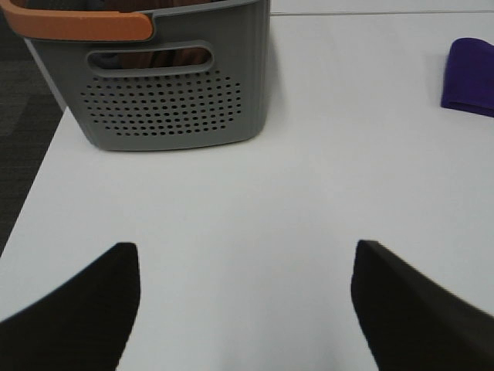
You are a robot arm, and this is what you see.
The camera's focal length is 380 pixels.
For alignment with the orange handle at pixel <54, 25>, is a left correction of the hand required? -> yes
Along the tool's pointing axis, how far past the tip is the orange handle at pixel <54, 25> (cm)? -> The orange handle at pixel <54, 25>: 25.2 centimeters.
